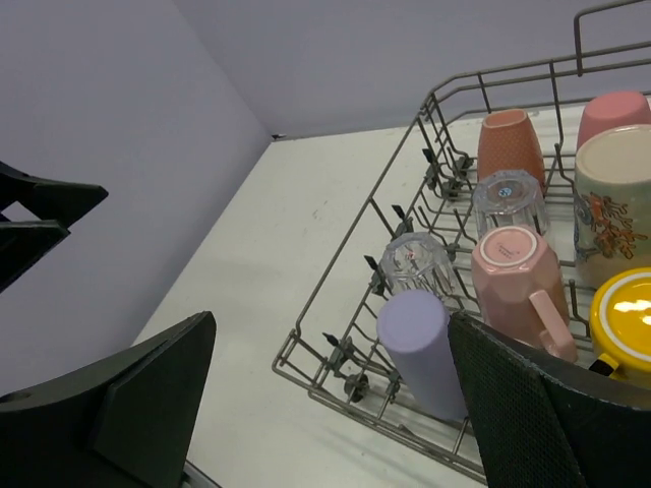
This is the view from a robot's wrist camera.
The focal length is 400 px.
Where does the pink mug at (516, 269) lie, in millimetres, relative to the point between the gripper's closed fingertips? Use camera axes x forward, y left, z up. (186, -155, 1)
Please determine the vector pointing from the gripper's fingertips to the yellow cup, with components in millimetres along the camera axes (x forward, y left, z up). (152, -220, -28)
